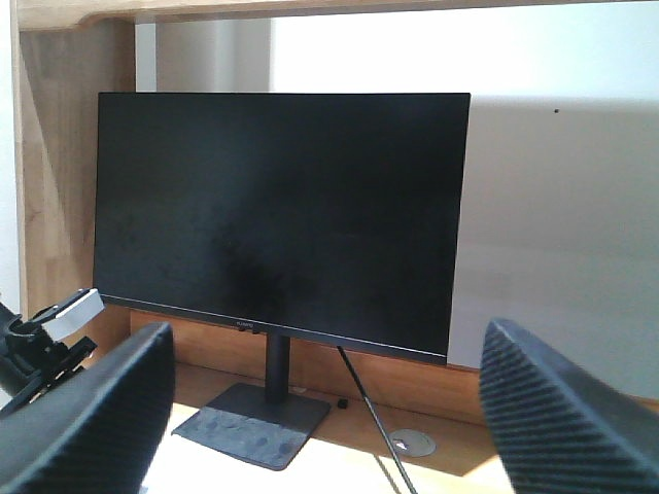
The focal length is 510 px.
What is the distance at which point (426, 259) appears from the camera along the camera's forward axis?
608 millimetres

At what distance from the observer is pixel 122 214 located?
0.767 meters

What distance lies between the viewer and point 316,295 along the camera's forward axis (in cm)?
66.0

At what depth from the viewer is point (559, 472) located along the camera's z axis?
8.9cm

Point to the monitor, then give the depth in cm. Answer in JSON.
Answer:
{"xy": [279, 220], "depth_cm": 67.4}

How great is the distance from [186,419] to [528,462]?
0.734 m

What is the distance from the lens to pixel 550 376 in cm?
9.1

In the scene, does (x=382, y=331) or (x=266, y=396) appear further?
(x=266, y=396)

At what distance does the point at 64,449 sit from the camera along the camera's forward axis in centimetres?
7.3

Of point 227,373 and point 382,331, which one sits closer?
point 382,331

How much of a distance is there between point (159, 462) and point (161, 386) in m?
0.621

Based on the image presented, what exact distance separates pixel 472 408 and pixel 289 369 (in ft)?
0.961

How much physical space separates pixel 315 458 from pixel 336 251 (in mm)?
282

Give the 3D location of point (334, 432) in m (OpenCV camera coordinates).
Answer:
(0.012, 0.299, 0.749)

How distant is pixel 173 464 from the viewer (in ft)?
2.115

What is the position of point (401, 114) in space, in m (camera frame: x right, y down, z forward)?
(0.091, -0.140, 0.610)

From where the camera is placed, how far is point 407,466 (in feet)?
2.222

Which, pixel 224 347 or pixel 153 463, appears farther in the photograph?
pixel 224 347
